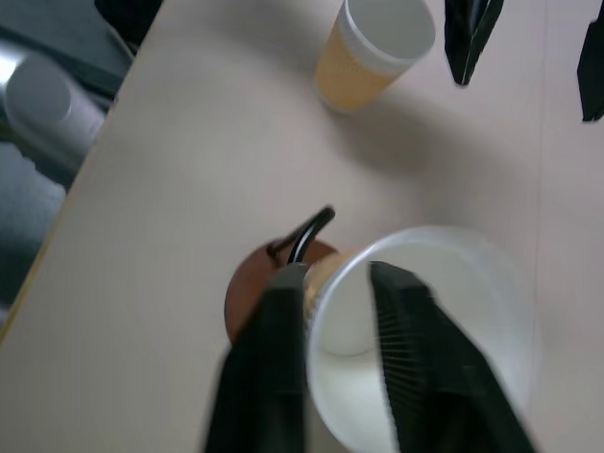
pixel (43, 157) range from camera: 38.9 cm.
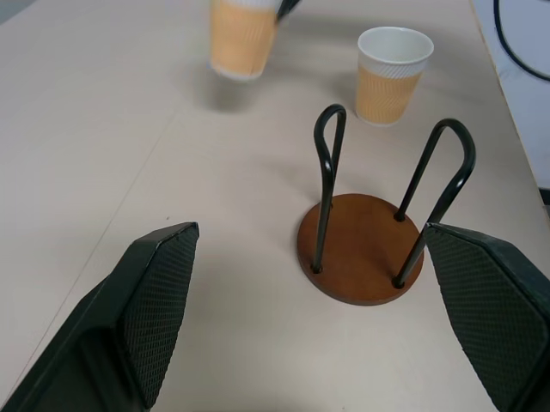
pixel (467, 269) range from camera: 8.1 cm.
